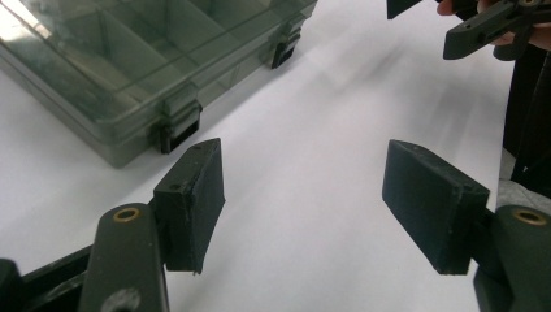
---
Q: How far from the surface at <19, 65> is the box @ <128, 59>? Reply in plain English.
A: Around 0.051 m.
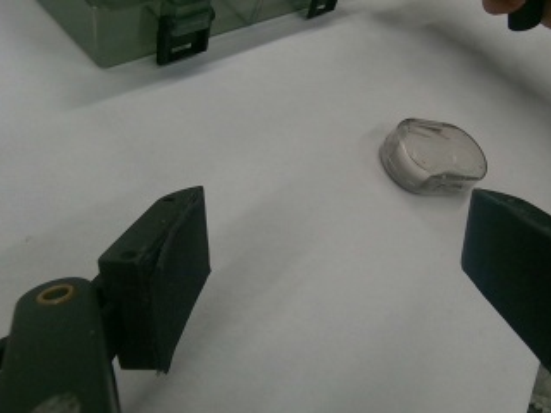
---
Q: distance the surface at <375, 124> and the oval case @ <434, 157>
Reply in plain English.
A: Close to 0.042 m.
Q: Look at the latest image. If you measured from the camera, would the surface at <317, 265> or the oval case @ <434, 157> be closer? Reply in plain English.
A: I'd say the surface at <317, 265>.
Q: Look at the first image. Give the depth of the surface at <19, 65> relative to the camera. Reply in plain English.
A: Somewhere near 0.124 m.
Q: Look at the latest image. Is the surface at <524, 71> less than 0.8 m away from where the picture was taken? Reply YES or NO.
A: YES
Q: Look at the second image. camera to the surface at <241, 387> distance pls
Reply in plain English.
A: 0.126 m.
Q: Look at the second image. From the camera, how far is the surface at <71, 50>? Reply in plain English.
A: Roughly 0.170 m.
